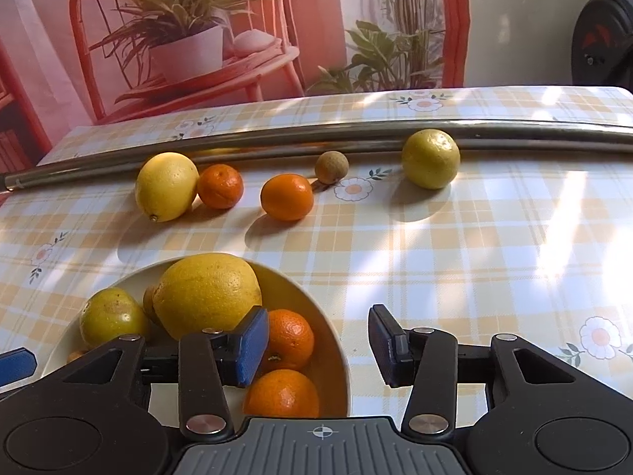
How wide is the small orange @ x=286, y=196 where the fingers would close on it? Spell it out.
Four centimetres.
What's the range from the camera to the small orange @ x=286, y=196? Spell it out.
Twenty-eight centimetres.
